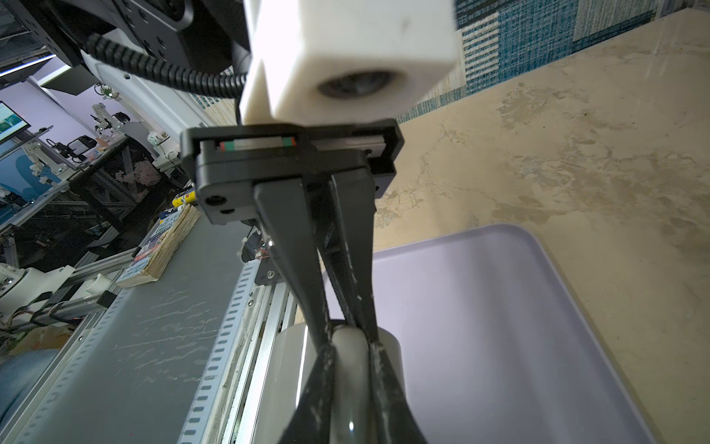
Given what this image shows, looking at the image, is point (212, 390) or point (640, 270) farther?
point (212, 390)

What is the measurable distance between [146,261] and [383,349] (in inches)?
27.03

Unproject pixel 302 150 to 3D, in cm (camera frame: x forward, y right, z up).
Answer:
(11.1, -2.1, 2.9)

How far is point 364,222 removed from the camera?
0.116m

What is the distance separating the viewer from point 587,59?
1.488ft

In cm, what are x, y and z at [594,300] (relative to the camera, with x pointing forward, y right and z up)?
(22.7, 22.2, -6.9)

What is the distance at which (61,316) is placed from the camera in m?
0.614

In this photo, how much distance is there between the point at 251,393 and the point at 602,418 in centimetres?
33.7

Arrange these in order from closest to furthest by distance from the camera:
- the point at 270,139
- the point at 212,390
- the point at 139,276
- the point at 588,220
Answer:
the point at 270,139 < the point at 588,220 < the point at 212,390 < the point at 139,276

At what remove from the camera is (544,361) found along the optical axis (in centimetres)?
21.3

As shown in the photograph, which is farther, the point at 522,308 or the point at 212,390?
the point at 212,390

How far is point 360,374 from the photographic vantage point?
8.3 centimetres

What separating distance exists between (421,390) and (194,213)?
68.6 centimetres

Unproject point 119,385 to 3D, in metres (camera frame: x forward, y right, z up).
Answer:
(0.401, -0.372, -0.249)

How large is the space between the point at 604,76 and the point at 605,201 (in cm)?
27.0

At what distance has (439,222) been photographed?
35.4cm

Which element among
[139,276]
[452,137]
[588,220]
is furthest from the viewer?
[139,276]

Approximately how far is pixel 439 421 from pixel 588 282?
0.185 m

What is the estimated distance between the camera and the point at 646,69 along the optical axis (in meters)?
0.381

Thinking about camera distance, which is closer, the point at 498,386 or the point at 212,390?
the point at 498,386

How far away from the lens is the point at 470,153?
0.419 metres

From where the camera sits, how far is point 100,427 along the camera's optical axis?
0.363 metres

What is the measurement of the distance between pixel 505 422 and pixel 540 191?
0.253 metres
